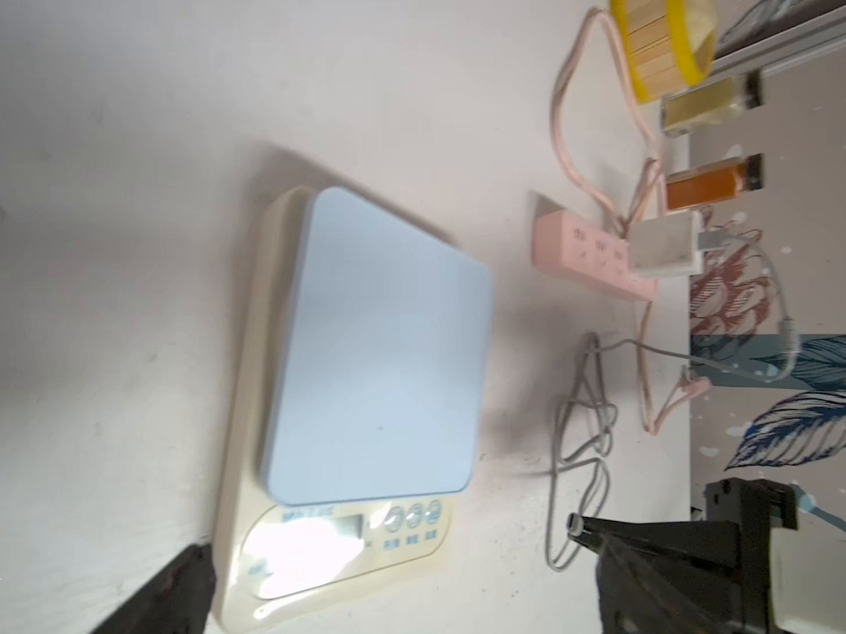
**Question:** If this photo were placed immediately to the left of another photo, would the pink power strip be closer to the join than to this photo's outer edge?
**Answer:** yes

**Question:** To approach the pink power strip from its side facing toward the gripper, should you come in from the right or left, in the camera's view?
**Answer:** left

